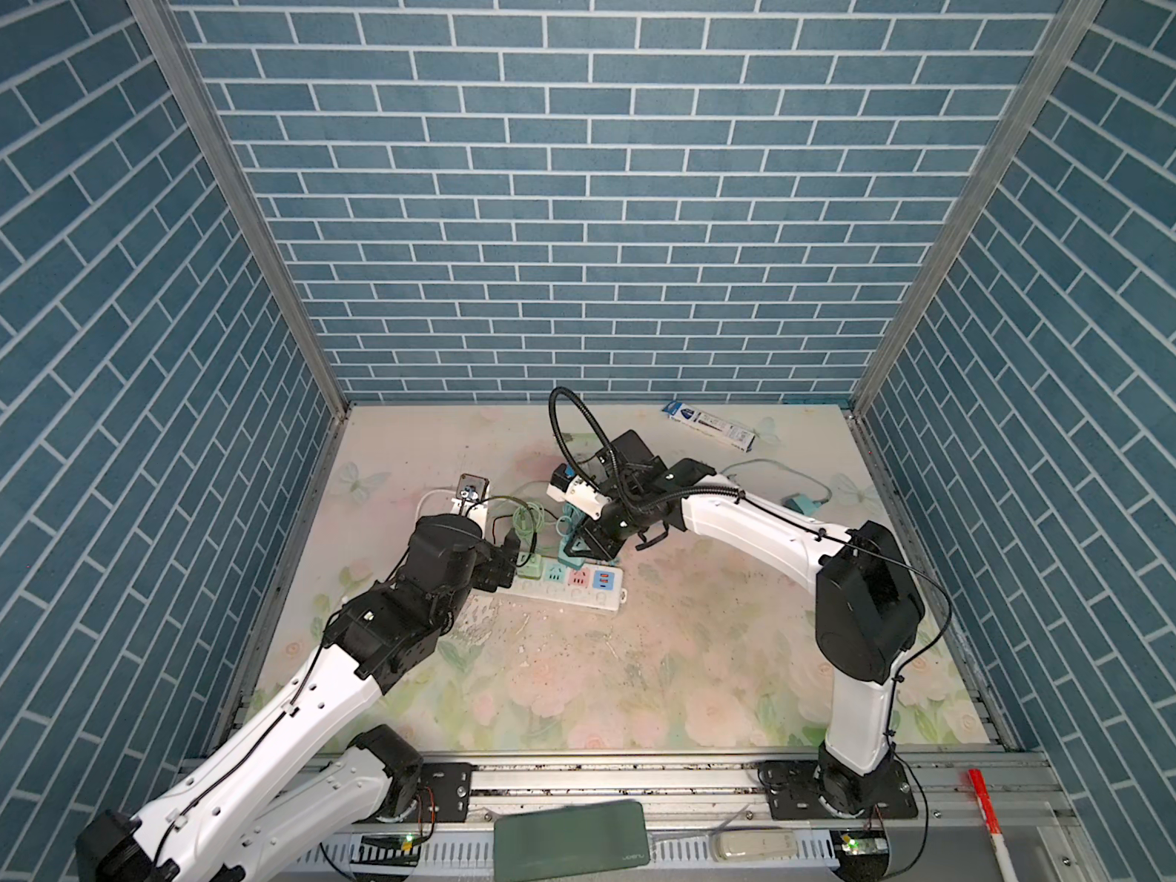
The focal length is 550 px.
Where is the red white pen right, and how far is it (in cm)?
(976, 776), 76.0 cm
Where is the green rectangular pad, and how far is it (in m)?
(576, 840), 0.706 m
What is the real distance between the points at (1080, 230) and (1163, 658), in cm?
54.3
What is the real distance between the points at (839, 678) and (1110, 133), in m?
0.766
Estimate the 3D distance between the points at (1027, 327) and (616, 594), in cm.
74.7
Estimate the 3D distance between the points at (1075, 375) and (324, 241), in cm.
118.2
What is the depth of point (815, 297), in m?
1.068
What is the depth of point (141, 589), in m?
0.701
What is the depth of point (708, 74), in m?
0.780
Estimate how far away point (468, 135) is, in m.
0.841
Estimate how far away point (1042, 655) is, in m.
0.791
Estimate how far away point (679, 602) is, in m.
0.938
